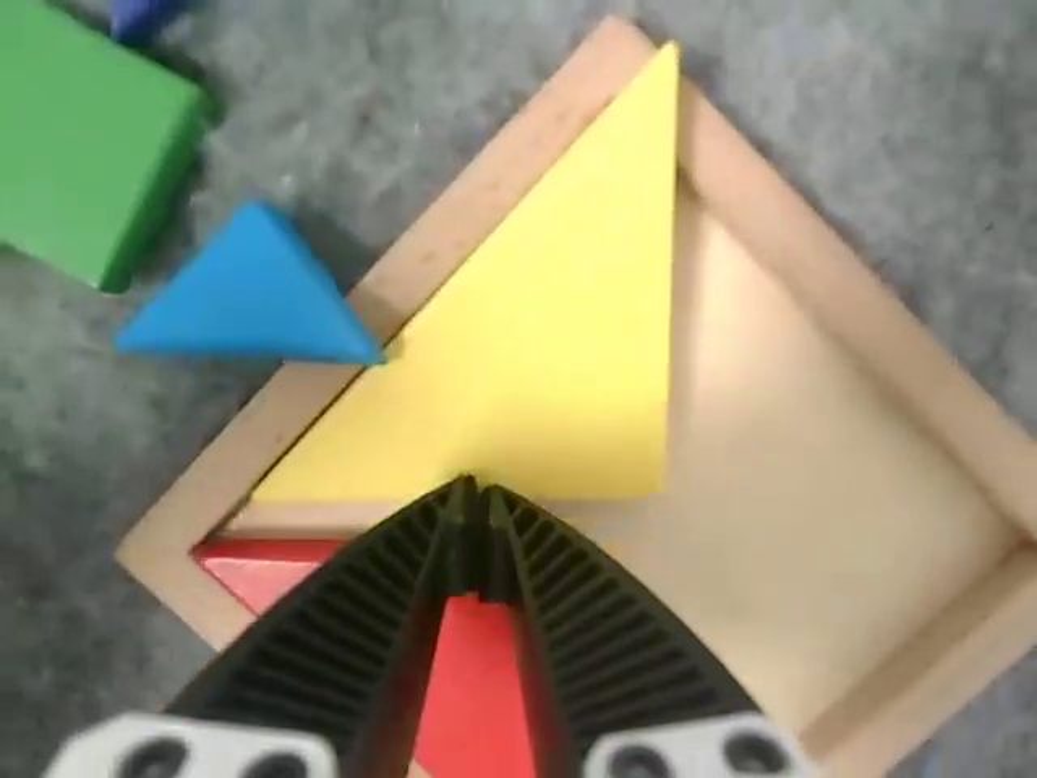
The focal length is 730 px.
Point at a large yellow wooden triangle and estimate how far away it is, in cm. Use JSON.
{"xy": [550, 359], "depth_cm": 11.6}
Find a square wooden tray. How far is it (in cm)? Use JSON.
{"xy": [843, 349], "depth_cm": 12.2}
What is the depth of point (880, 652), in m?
0.13
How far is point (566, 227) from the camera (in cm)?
11.3
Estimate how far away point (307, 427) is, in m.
0.12
